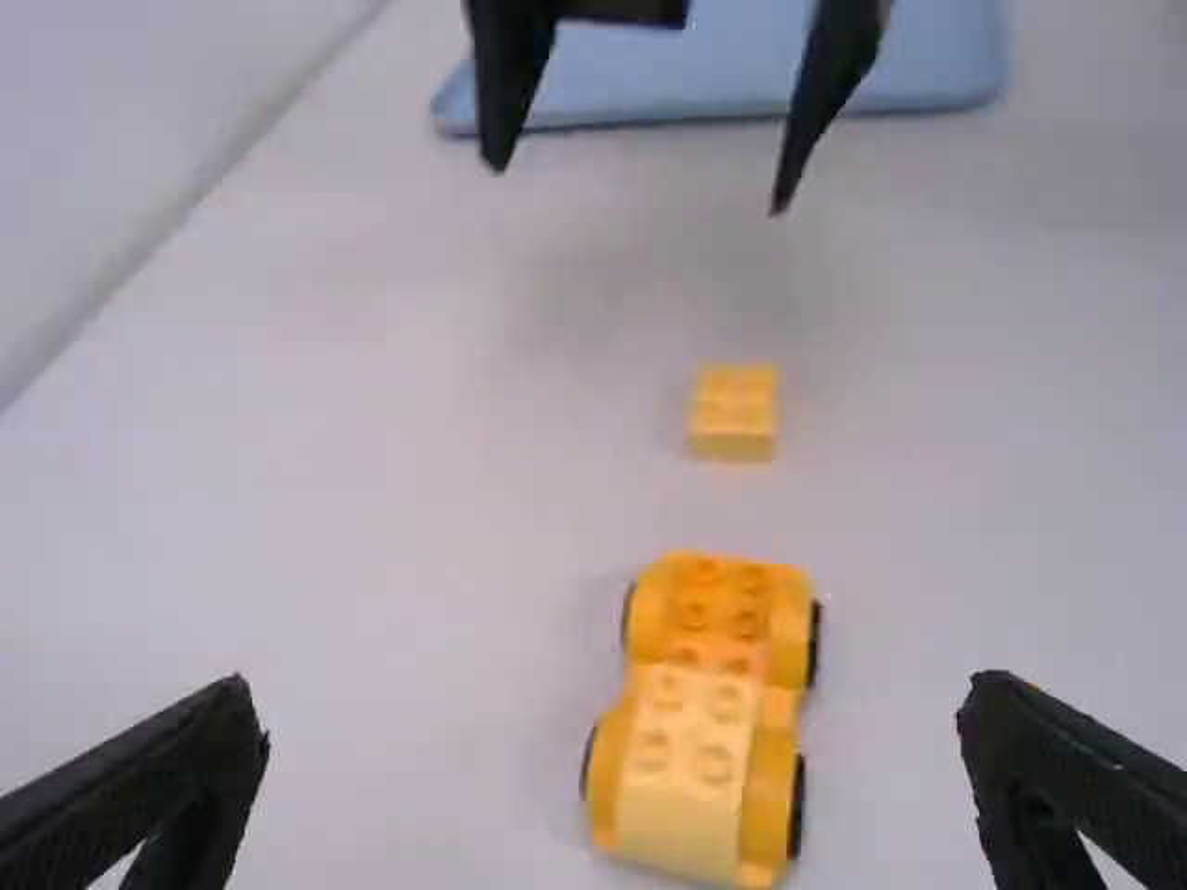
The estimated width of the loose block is 3 centimetres.
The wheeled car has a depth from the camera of 19 centimetres.
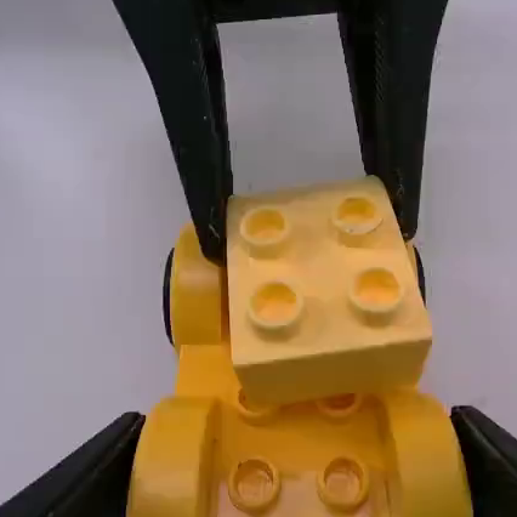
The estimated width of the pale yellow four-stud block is 3 centimetres.
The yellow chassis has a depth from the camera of 9 centimetres.
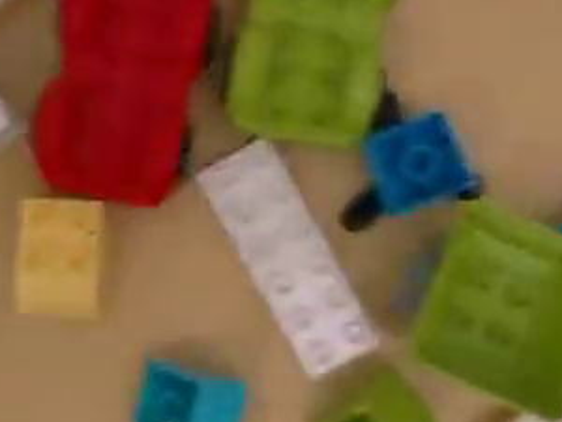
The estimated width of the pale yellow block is 4 centimetres.
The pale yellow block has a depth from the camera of 29 centimetres.
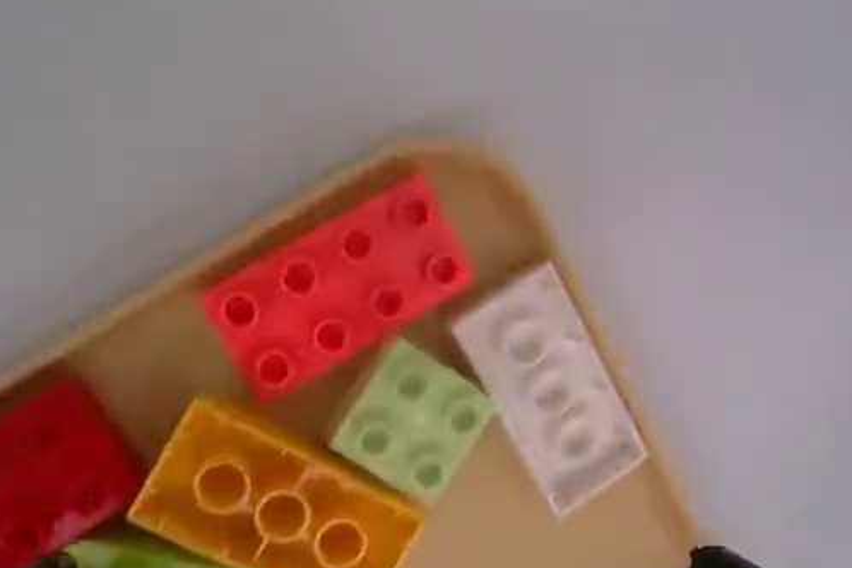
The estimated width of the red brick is 3 centimetres.
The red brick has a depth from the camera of 17 centimetres.
